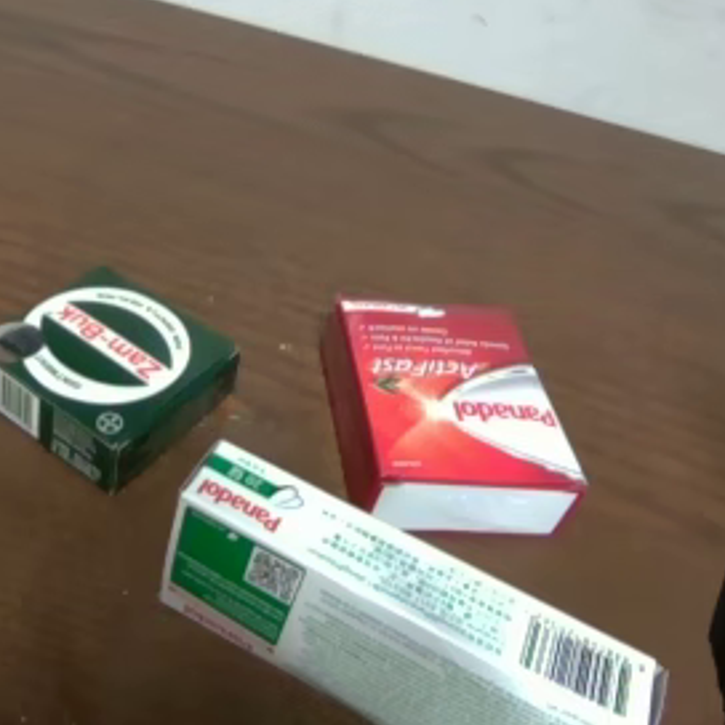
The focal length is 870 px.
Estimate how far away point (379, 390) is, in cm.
29.3
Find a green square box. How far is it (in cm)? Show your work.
Location: (102, 371)
Opposite edges: (29, 310), (185, 431)
Size in pixels = sqrt((185 - 29)^2 + (431 - 310)^2) = 197 px
Physical size ≈ 6.6 cm
Distance from the camera = focal length * physical size / size in pixels = 870 * 6.6 / 197 = 29.1 cm
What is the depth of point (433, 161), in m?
0.492
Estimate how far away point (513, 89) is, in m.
0.583
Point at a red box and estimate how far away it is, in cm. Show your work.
Location: (451, 438)
Opposite edges: (334, 412), (558, 420)
Size in pixels = sqrt((558 - 334)^2 + (420 - 412)^2) = 224 px
Physical size ≈ 7.7 cm
Distance from the camera = focal length * physical size / size in pixels = 870 * 7.7 / 224 = 29.9 cm
